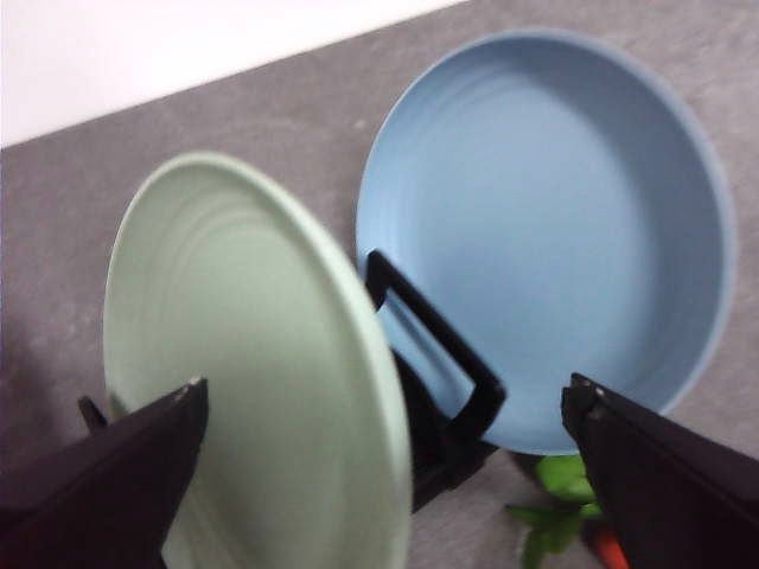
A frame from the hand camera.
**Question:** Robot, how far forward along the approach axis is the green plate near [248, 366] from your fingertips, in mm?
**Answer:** That'd be 80 mm.

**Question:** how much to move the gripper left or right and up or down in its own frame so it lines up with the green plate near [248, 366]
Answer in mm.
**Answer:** Shift 57 mm left and 37 mm down.

